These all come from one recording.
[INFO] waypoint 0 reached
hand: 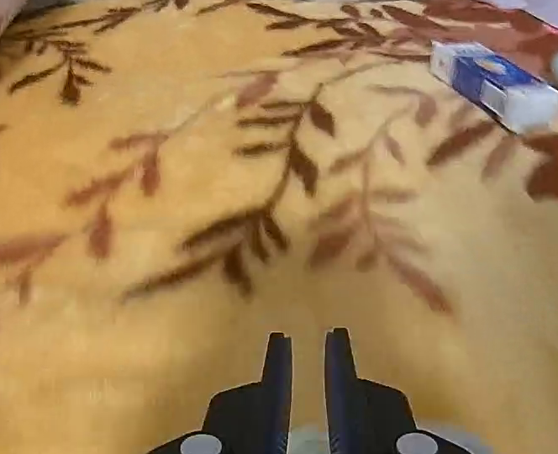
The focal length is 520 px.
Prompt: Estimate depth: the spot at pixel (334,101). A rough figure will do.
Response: 395 mm.

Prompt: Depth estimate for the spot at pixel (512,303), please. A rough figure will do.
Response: 237 mm.

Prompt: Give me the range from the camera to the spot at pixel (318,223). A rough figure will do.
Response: 306 mm.

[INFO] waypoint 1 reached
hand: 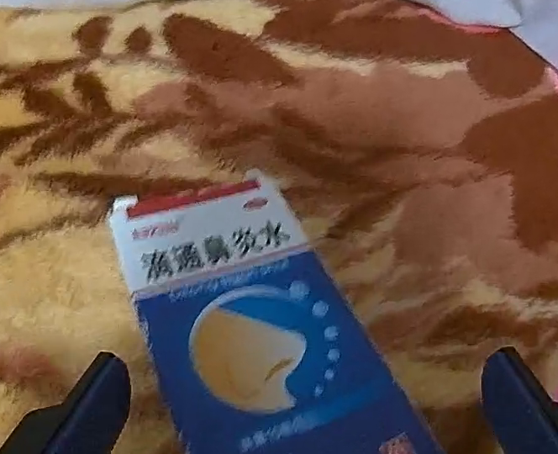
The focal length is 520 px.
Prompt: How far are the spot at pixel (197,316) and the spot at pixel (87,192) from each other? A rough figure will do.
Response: 89 mm.

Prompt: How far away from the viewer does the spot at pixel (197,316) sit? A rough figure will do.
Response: 120 mm.

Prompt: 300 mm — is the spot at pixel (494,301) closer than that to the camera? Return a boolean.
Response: True

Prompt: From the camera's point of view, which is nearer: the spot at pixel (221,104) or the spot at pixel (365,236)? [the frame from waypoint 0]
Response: The spot at pixel (365,236).

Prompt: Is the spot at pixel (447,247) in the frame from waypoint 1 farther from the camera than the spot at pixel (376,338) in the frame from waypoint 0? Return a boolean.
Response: False

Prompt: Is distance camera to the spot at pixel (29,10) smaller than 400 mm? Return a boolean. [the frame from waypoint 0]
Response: False

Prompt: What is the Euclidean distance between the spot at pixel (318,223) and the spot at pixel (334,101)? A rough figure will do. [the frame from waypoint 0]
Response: 132 mm.

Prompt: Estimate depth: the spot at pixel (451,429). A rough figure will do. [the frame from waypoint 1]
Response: 133 mm.

